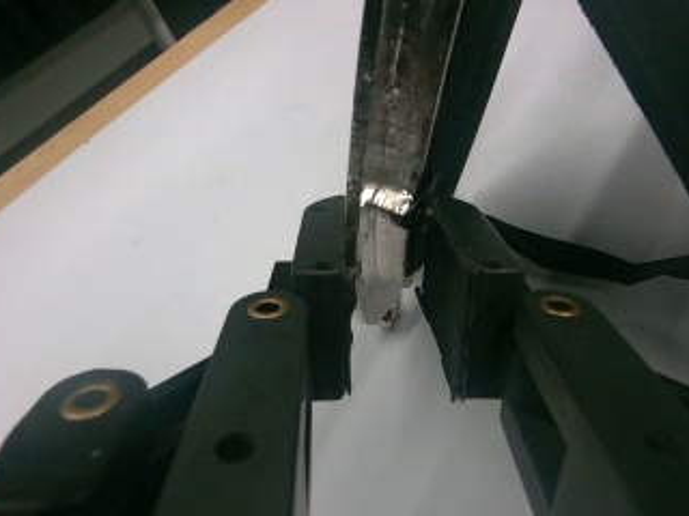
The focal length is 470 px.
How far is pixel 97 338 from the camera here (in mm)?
203

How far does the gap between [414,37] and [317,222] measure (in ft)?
0.135

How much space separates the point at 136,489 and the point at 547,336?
0.196 ft

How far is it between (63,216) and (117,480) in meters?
0.265

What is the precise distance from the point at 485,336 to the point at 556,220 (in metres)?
0.109

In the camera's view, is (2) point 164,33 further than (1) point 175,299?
Yes

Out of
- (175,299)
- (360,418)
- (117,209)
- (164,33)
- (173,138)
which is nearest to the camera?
(360,418)

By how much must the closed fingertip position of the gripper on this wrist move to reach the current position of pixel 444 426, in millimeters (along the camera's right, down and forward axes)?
(22, 55, 31)

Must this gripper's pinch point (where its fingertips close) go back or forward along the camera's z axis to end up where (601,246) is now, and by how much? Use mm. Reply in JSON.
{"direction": "forward", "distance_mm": 54}

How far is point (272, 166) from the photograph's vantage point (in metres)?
0.248

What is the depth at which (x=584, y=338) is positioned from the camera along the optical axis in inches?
2.68

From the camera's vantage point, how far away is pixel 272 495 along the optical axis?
0.156 ft

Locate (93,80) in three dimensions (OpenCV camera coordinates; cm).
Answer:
(-90.5, -64.2, 171.0)

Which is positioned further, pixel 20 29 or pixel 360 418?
pixel 20 29

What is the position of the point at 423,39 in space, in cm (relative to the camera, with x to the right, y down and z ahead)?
(1.3, -3.7, 7.8)

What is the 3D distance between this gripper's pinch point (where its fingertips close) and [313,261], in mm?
26

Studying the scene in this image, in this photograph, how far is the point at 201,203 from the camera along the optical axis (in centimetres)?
24.4

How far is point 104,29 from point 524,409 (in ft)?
6.740

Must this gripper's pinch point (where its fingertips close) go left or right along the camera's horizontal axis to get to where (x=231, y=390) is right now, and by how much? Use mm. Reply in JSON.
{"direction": "left", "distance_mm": 23}

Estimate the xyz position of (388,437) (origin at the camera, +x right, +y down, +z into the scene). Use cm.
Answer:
(1.4, 5.5, 14.2)

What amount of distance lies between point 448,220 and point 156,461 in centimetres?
6.8

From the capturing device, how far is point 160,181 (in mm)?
269

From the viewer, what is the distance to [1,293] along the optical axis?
244mm

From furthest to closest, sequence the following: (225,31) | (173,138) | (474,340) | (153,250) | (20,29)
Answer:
(20,29) → (225,31) → (173,138) → (153,250) → (474,340)

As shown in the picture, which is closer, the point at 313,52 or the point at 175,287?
the point at 175,287

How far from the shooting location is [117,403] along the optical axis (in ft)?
0.202

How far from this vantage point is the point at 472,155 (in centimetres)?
20.9
